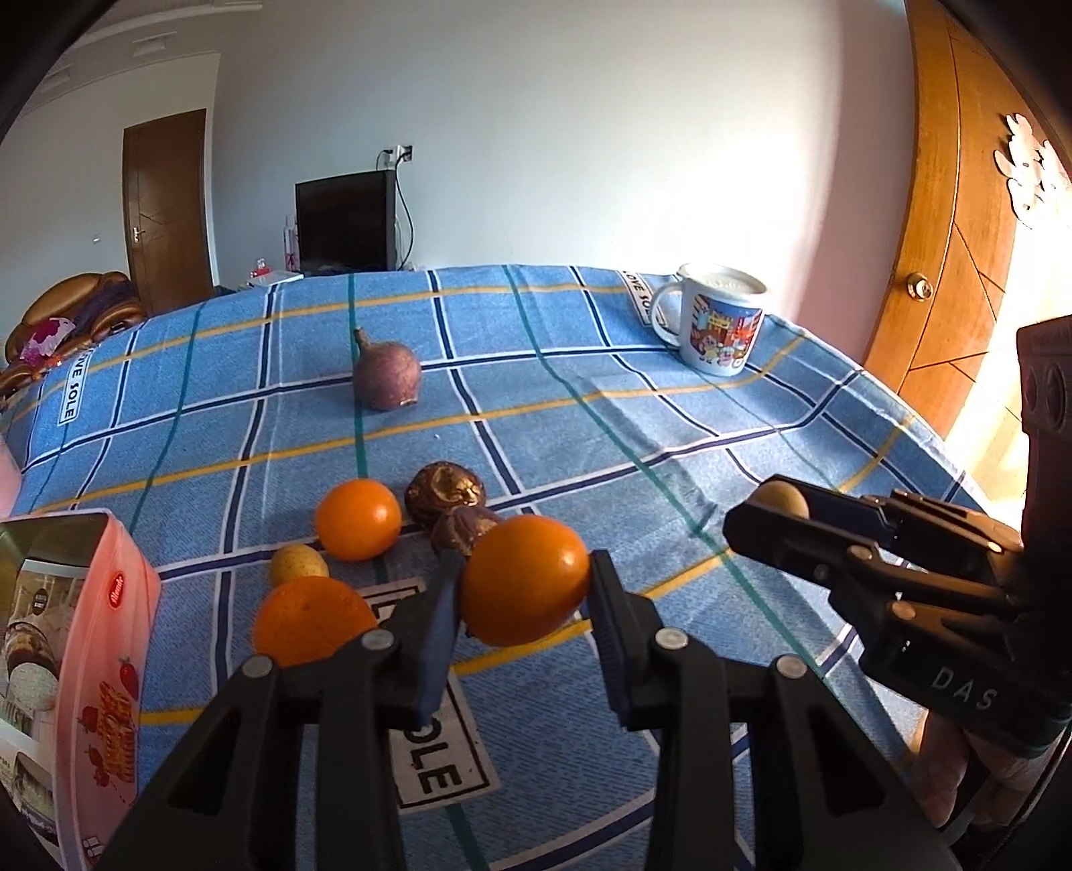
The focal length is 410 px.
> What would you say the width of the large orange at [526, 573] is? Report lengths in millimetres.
33 millimetres.
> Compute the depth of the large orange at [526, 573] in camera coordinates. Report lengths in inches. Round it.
4 inches.
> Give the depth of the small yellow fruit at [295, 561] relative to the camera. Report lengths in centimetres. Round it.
14 centimetres.
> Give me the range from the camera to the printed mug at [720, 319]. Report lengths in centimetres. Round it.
33 centimetres.
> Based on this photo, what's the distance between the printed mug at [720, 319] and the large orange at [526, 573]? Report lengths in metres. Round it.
0.34 metres.
